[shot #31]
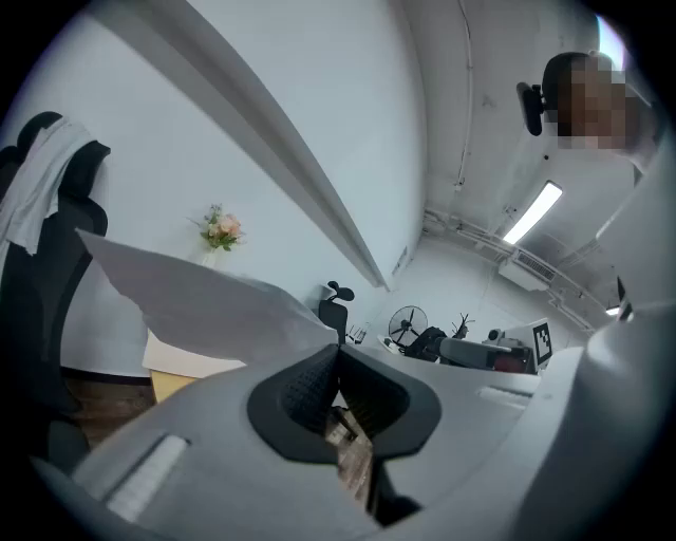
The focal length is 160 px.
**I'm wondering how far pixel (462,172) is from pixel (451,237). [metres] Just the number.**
2.03

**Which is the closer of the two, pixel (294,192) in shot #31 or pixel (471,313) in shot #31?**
pixel (294,192) in shot #31

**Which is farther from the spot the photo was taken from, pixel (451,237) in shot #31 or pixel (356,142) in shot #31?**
pixel (451,237) in shot #31

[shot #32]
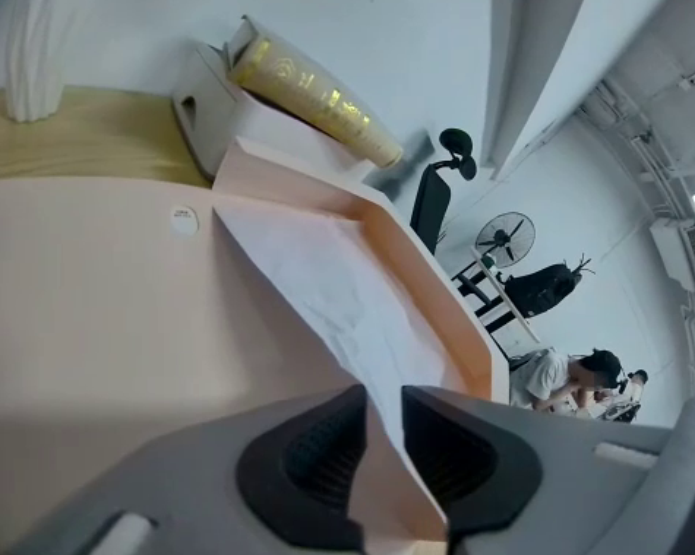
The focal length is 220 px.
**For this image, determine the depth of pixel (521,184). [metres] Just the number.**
2.25

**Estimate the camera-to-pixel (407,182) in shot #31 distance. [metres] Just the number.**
1.59

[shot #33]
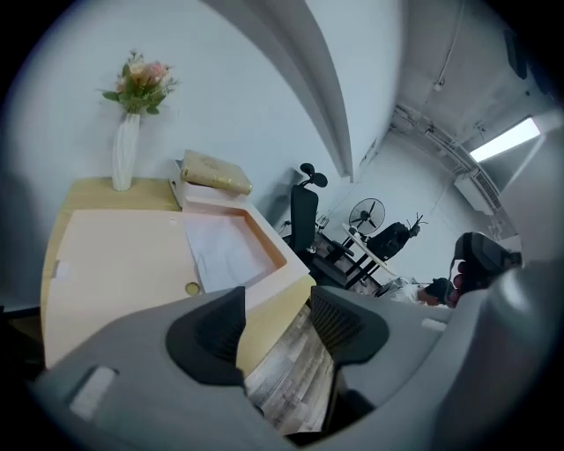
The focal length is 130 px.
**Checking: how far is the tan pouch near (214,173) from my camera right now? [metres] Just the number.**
0.36

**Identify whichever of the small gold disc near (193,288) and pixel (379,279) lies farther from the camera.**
pixel (379,279)

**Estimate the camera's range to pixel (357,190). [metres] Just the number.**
2.75

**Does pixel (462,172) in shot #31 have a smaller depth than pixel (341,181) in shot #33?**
yes

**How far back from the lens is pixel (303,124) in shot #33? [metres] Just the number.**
0.76

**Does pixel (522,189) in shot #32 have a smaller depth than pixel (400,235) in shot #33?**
no

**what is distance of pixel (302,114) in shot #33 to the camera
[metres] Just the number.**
0.68

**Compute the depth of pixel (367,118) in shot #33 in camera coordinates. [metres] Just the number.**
1.01

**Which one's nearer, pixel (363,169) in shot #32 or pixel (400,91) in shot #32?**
pixel (363,169) in shot #32

